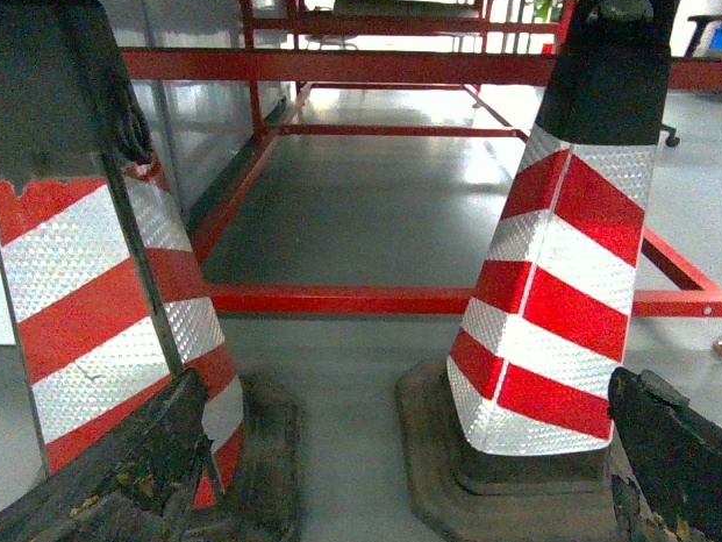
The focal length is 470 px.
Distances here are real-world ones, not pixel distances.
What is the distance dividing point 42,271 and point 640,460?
1.533ft

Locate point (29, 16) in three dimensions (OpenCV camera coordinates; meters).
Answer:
(-0.236, -0.181, 0.342)

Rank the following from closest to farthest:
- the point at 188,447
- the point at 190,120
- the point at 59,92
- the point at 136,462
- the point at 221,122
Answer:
the point at 136,462 < the point at 188,447 < the point at 59,92 < the point at 190,120 < the point at 221,122

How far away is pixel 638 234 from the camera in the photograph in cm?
49.8

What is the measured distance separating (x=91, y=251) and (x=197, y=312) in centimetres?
14.6

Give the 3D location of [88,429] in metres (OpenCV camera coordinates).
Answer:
(-0.267, 0.156, 0.459)

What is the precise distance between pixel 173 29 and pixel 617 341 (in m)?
1.225

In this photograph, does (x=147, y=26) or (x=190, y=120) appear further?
(x=190, y=120)

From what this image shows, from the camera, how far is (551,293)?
522 mm

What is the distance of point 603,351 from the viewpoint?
555 millimetres

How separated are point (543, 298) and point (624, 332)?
0.386 ft

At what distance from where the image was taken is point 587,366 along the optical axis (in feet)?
1.844

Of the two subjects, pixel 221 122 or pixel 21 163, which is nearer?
pixel 21 163

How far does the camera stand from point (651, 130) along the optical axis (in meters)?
0.460

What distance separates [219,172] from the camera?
1.561 m

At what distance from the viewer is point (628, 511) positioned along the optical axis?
0.093m

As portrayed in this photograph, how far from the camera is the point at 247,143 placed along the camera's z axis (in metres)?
1.914

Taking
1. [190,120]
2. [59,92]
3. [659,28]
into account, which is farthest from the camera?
[190,120]

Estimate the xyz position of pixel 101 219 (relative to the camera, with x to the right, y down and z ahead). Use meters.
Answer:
(-0.219, -0.044, 0.401)

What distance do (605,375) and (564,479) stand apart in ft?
0.567

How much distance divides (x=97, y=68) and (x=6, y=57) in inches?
2.24

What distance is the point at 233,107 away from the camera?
1.720 metres

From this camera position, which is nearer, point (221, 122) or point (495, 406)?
point (495, 406)
